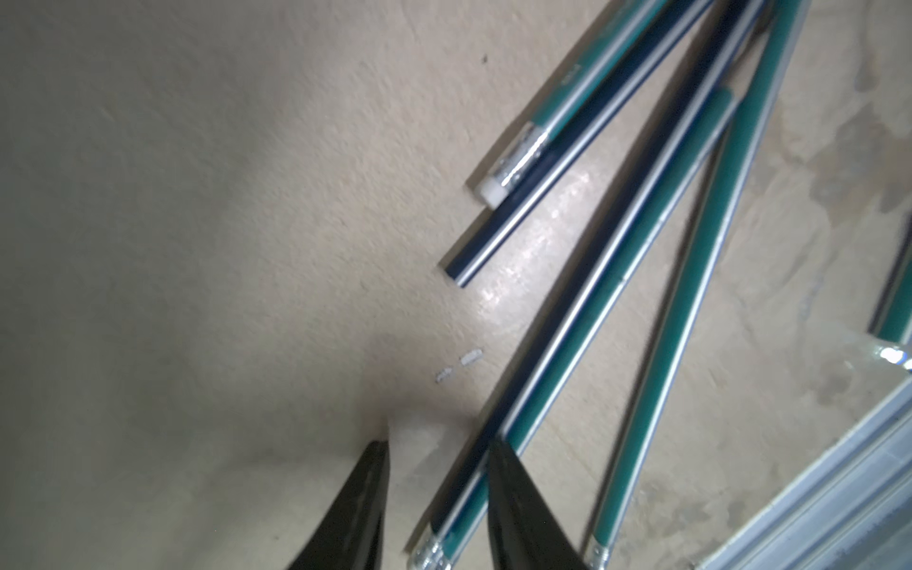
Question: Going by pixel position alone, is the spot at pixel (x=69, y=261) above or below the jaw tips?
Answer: above

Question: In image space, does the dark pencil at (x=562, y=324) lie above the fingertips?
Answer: yes

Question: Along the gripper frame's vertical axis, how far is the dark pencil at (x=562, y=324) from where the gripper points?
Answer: up: 3.7 cm

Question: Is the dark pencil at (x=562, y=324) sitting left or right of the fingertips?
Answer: right

